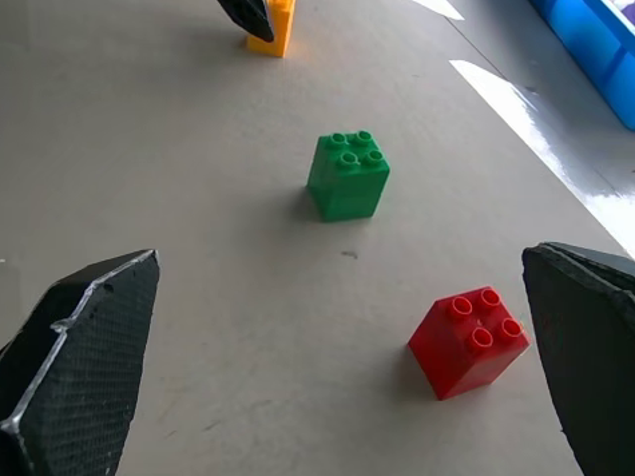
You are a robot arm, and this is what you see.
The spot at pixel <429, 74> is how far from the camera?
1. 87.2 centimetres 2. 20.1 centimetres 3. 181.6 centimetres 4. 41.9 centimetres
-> 4
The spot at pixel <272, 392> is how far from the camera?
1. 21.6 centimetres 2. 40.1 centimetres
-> 1
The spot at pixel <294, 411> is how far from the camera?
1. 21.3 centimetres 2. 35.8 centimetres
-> 1
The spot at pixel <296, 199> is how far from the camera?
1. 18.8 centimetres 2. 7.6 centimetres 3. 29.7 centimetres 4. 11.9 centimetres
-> 3
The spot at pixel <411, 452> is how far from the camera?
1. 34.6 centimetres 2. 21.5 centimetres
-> 2
